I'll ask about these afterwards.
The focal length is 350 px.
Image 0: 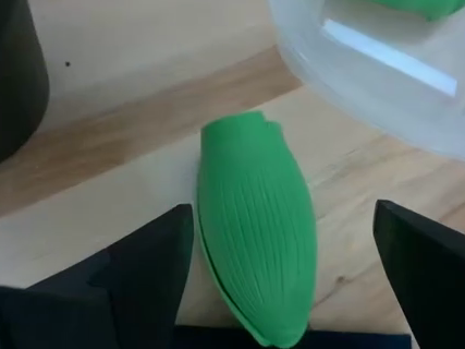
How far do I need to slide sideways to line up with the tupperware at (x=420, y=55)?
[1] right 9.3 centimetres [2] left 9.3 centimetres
1
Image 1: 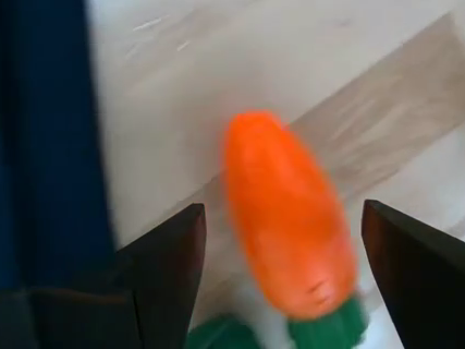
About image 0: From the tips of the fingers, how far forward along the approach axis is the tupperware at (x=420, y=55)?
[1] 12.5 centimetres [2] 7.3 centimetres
1
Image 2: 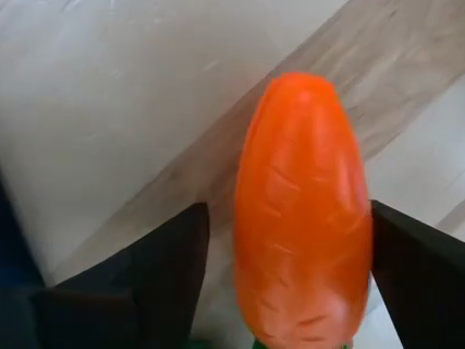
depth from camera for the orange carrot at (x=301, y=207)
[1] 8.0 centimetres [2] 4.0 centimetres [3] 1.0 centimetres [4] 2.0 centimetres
1
